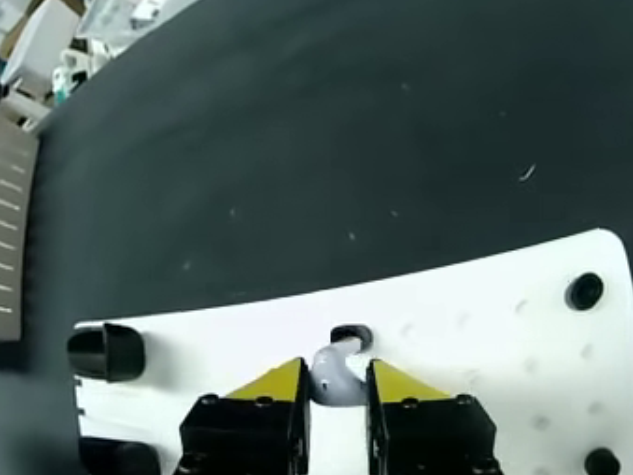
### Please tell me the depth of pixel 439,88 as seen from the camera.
15.4 cm

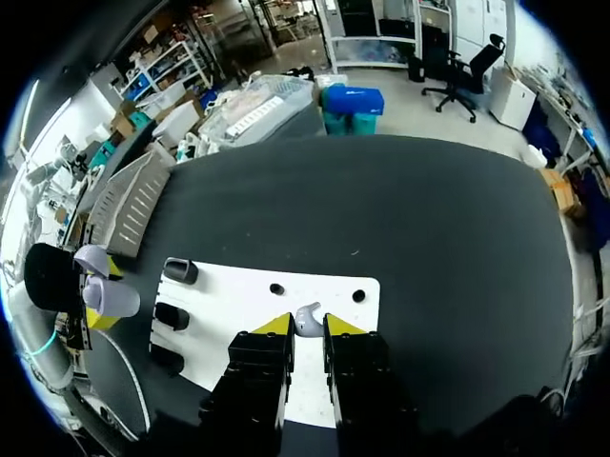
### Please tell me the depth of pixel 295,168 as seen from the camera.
28.1 cm

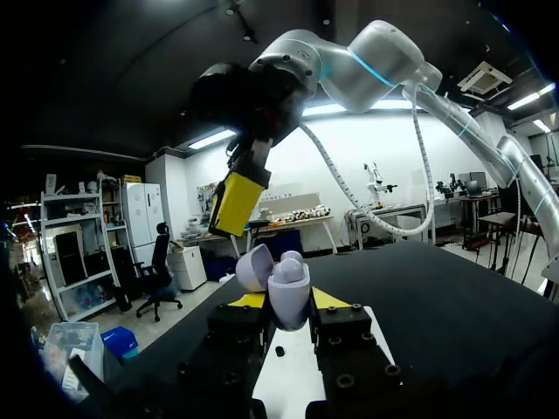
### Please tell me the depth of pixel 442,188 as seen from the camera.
217.4 cm

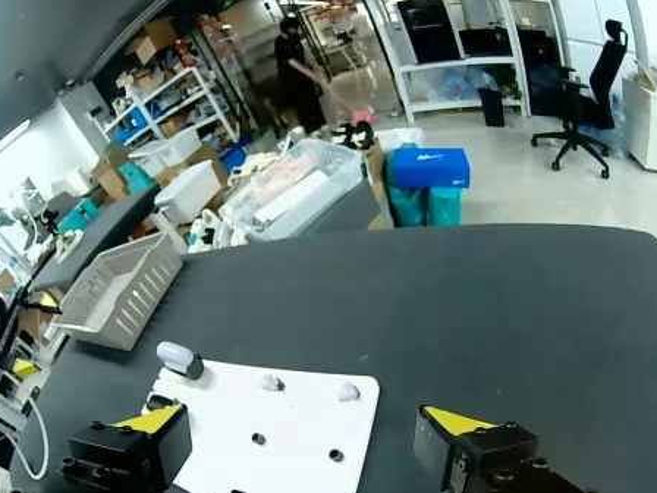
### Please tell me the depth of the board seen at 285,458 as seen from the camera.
22.5 cm

